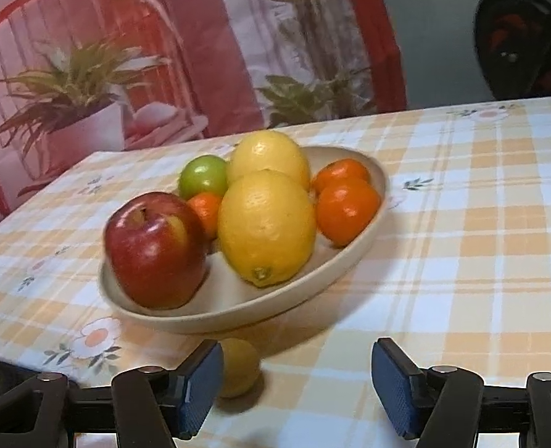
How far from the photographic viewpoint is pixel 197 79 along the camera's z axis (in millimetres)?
825

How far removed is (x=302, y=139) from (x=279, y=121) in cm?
48.3

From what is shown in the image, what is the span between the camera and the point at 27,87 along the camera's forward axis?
0.670m

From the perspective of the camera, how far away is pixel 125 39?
731 millimetres

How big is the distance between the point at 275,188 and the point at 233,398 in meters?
0.106

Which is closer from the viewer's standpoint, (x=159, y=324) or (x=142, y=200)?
(x=159, y=324)

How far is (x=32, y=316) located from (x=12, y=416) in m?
0.282

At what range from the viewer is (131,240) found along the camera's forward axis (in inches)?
9.46

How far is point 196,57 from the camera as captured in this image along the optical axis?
2.648 ft

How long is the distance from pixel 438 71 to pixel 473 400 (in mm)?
1523

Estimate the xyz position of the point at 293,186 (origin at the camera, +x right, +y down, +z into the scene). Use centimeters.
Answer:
(0.9, -2.0, 24.1)

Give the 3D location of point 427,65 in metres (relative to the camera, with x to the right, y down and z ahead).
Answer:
(0.494, -0.526, 1.399)

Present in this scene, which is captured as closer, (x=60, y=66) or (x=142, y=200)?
(x=142, y=200)

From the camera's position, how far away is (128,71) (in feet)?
2.461

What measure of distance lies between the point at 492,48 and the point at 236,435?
55.15 inches

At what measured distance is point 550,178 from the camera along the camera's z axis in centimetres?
25.8

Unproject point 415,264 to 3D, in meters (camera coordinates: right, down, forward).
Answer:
(0.073, 0.021, 0.234)

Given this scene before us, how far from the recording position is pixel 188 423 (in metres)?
0.098

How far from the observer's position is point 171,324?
0.215 m

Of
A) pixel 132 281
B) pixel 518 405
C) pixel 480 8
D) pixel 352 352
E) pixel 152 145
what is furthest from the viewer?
pixel 480 8

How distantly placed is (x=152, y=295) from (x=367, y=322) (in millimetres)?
113

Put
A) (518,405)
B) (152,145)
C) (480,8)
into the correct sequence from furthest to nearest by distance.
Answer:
(480,8)
(152,145)
(518,405)

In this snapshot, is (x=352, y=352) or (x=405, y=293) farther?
(x=405, y=293)
